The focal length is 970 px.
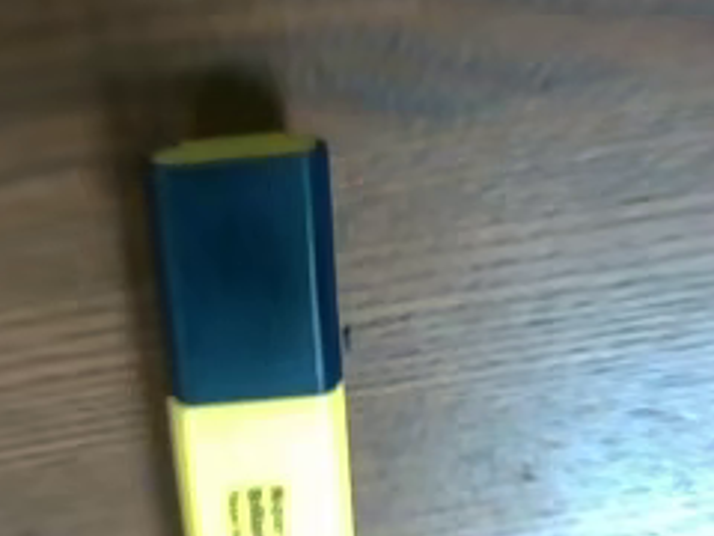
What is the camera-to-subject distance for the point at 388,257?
5.84 inches

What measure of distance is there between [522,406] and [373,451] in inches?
0.98

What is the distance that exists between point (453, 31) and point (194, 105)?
3.8 cm

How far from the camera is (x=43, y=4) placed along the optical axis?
0.13m

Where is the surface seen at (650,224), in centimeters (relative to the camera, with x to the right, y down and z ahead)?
(4.4, -0.6, 15.2)

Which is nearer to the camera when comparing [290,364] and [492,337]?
[290,364]

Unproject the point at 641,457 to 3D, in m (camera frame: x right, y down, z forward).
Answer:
(0.047, 0.031, 0.163)

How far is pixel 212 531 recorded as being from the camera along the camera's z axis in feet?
0.46

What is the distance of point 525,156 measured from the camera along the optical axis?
0.15 meters

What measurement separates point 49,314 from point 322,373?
4.4 centimetres

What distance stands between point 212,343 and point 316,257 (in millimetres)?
19

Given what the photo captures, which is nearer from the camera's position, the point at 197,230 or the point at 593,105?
the point at 197,230

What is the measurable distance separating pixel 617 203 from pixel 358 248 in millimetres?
39

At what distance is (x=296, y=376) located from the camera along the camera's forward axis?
13.3cm

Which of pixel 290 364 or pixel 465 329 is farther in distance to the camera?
pixel 465 329

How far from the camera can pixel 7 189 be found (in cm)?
13.8

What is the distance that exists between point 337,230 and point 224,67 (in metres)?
0.03

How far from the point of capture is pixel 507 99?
0.474ft

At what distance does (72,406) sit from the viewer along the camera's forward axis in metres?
0.15

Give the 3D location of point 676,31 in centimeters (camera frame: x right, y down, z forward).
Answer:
(4.5, -3.3, 14.5)

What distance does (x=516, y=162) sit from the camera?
0.483 feet
